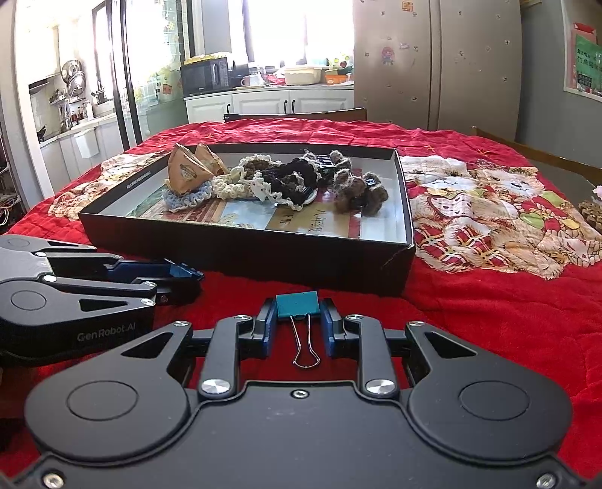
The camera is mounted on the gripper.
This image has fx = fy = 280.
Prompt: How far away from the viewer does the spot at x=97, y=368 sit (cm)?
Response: Somewhere near 5.1 centimeters.

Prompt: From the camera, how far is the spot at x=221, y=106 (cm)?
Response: That's 190.2 centimeters.

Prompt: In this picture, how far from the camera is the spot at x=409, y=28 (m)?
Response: It's roughly 1.011 meters from the lens.

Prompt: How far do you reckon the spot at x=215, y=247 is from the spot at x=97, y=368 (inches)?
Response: ~5.9 inches

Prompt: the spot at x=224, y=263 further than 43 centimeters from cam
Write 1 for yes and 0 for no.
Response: 0

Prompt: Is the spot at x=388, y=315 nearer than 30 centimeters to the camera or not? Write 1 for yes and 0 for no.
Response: 1

